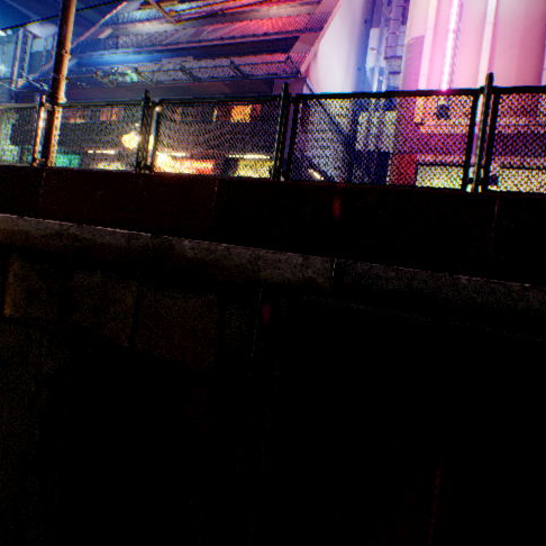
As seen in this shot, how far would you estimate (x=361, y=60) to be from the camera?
20.7 metres

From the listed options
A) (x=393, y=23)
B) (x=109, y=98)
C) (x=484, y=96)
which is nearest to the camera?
(x=484, y=96)

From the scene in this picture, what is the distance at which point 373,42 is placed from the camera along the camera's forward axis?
18.4 m

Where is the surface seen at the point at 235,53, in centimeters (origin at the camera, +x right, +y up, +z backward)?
(-195, 1192, -1903)

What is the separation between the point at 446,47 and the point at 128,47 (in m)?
18.2

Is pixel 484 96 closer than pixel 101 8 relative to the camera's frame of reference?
Yes

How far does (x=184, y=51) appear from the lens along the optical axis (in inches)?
763

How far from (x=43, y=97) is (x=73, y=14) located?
5.26ft

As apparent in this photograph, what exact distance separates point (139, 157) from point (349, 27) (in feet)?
59.4

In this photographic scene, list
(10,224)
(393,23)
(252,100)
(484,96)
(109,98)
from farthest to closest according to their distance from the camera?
(109,98), (393,23), (10,224), (252,100), (484,96)

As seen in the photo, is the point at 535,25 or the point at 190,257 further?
the point at 535,25

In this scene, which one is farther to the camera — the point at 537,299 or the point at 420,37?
the point at 420,37

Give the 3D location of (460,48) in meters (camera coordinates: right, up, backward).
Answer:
(6.92, 8.28, -12.17)

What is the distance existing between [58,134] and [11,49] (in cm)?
2755

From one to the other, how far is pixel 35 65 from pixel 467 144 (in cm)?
3166

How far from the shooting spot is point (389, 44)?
15.1m

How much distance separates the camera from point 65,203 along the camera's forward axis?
17.7 ft

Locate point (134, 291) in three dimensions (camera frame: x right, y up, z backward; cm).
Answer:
(-164, -20, -454)

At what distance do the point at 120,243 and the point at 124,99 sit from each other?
1906cm

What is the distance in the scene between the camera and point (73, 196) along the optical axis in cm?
531

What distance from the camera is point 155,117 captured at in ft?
62.4

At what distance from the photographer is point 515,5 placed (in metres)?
11.4

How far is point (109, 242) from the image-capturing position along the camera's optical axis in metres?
4.48
